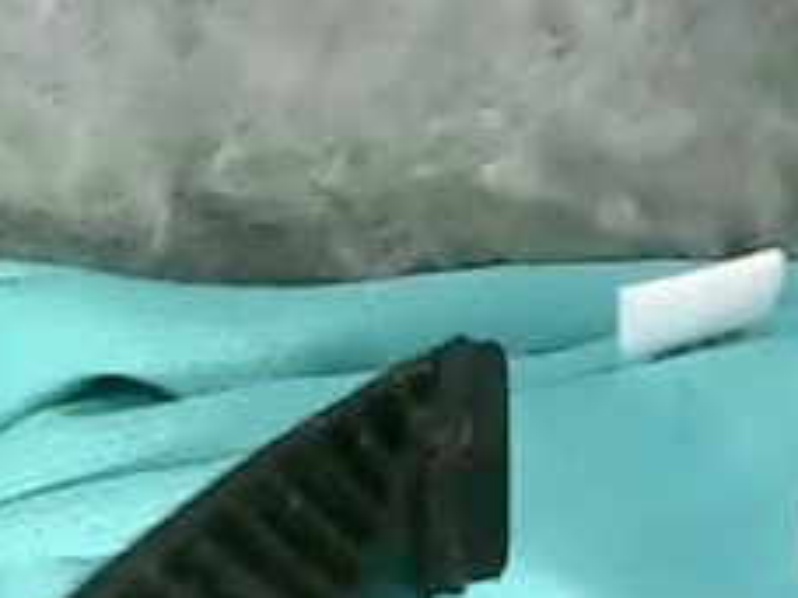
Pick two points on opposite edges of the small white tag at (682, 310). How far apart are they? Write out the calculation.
Real size ≈ 1.6 cm
Edge pixels: (618, 327), (781, 285)
Apparent size = sqrt((781 - 618)^2 + (327 - 285)^2) = 168 px
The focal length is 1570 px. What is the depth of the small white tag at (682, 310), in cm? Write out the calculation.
Distance = focal length * real size / apparent size = 1570 * 1.6 / 168 = 15.0 cm
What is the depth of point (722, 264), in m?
0.153
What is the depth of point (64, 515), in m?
0.147
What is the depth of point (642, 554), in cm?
15.8
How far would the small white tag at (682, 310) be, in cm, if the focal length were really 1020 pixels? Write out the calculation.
Distance = focal length * real size / apparent size = 1020 * 1.6 / 168 = 9.7 cm
